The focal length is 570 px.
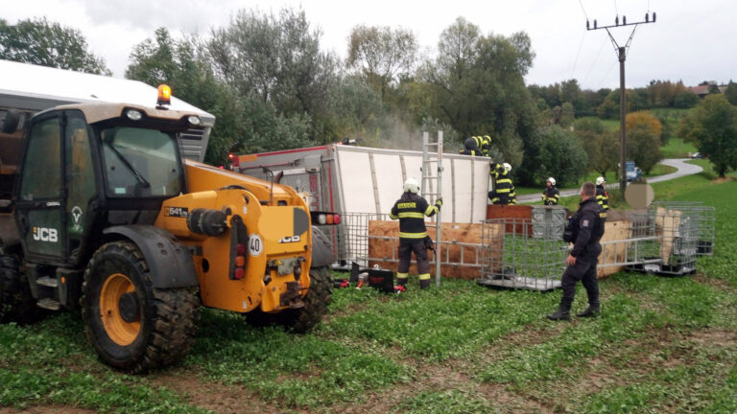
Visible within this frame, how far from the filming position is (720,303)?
8.81 meters

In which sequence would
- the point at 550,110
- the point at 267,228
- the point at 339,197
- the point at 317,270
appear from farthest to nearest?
the point at 550,110
the point at 339,197
the point at 317,270
the point at 267,228

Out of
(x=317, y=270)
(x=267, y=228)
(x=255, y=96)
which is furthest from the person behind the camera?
(x=255, y=96)

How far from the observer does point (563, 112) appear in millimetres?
72000

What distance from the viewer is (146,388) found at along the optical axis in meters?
4.94

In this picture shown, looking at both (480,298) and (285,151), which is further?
(285,151)

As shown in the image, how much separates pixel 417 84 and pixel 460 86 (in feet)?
12.7

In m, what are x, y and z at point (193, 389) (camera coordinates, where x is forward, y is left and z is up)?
(5.12, 1.57, -1.64)

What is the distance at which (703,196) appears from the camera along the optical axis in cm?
3950

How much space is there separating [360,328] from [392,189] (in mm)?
6350

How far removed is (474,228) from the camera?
10117 millimetres

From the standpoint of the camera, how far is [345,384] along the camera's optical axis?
515 cm

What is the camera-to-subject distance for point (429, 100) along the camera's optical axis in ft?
149

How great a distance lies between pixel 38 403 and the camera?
4785 mm

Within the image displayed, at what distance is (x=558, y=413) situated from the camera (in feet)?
15.4

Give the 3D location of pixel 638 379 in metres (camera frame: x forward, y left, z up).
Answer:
(5.54, -2.62, -1.67)

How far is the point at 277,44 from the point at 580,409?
74.6ft

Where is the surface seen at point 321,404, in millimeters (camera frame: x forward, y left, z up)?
(4770, 389, -1656)

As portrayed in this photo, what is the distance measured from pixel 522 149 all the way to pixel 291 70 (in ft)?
91.7

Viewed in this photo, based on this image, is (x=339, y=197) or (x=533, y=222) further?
(x=339, y=197)

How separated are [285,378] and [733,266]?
10.5 m

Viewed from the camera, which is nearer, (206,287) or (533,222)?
(206,287)

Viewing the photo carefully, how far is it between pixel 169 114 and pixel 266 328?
8.77 feet
